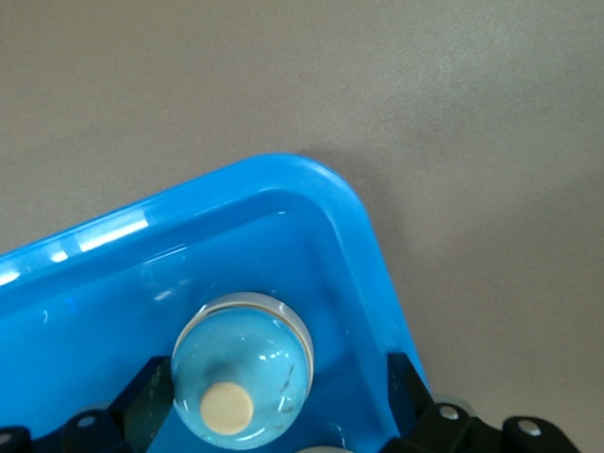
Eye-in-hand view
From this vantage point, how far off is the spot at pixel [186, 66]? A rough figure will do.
Around 17 centimetres.
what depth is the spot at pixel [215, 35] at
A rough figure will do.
Around 16 centimetres.
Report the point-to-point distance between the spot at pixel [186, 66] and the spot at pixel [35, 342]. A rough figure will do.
Around 15 centimetres.
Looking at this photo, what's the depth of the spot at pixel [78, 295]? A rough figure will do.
Around 17 centimetres.
